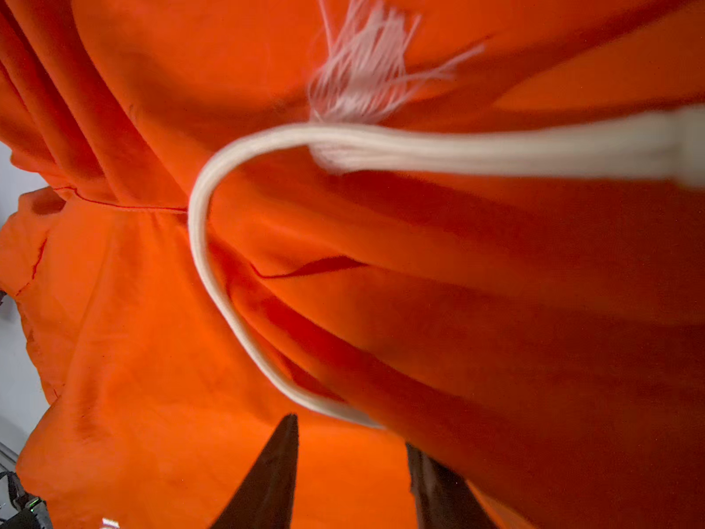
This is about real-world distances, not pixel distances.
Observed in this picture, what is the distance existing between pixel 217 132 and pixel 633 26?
0.11 metres

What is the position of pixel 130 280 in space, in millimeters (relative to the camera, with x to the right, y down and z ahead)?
(-116, 8, 155)

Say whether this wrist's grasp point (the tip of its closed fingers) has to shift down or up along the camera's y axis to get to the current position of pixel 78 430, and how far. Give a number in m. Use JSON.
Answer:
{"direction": "down", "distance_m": 0.058}

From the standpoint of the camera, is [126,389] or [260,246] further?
[126,389]

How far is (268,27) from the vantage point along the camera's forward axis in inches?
3.61

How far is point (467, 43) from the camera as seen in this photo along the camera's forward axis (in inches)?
2.84

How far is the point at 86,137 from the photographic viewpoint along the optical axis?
13.2 centimetres

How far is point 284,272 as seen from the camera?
11.1cm

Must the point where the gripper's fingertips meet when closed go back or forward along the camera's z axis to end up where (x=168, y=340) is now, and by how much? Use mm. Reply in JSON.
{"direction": "forward", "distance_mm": 58}

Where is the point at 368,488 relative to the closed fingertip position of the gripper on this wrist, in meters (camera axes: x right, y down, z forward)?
(0.008, 0.039, 0.031)

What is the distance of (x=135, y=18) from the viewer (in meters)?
0.11

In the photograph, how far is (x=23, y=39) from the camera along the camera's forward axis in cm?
14.1

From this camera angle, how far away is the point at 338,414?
111 millimetres

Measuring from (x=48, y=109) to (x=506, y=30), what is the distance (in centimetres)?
19.9

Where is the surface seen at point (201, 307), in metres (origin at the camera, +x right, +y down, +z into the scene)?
(-0.071, 0.019, 0.139)

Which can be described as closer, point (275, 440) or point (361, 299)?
point (275, 440)

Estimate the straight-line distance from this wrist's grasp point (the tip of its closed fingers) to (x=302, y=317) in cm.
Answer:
4.1

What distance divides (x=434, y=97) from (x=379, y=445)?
0.390 ft

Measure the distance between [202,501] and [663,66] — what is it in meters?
0.26

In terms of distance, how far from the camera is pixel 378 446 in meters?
0.12

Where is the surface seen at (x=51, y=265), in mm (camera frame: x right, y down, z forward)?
(-196, 0, 194)

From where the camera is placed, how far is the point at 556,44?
0.07 m

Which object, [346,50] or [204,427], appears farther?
[204,427]

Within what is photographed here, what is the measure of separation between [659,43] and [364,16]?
6.5 centimetres

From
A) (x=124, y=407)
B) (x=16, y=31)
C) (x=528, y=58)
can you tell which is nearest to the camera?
(x=528, y=58)

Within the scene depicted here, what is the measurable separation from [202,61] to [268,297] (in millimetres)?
84

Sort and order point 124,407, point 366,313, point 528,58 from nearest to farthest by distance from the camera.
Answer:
point 528,58 < point 366,313 < point 124,407
